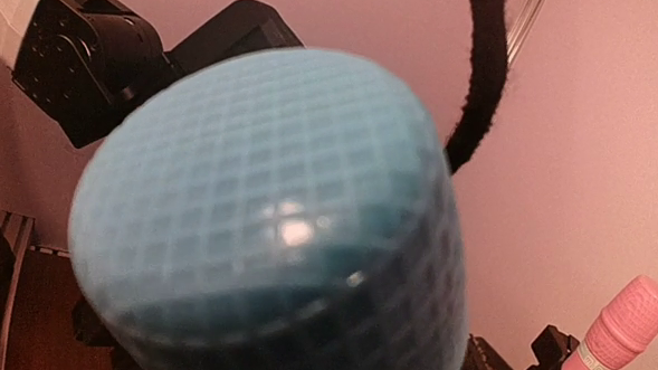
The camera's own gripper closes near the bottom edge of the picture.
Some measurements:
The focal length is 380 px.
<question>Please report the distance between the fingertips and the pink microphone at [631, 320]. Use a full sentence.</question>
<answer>The straight-line distance between the gripper tips and the pink microphone at [631, 320] is 196 mm.</answer>
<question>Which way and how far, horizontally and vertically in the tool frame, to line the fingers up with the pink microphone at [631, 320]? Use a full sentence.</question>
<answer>The in-plane displacement from the gripper axis to the pink microphone at [631, 320] amounts to 168 mm to the right and 81 mm down.</answer>
